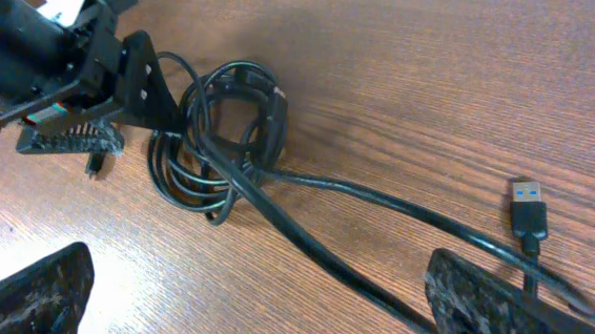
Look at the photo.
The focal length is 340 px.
Which way would you flick the knot @ (228, 128), right or left from the camera's view, to widen its gap to the USB plug @ (528, 208)? left
Would shifting the USB plug @ (528, 208) to the right, in the camera's view, reduce its clearance from the knot @ (228, 128)? no
Suppose the gripper picks items starting from the bottom of the frame and working up. Which of the USB plug @ (528, 208) or the knot @ (228, 128) does it pick second? the knot
Suppose the USB plug @ (528, 208) and the knot @ (228, 128) were aligned directly in front of the lens, one behind the other. Which would hide the other, the knot @ (228, 128) or the USB plug @ (528, 208)? the USB plug
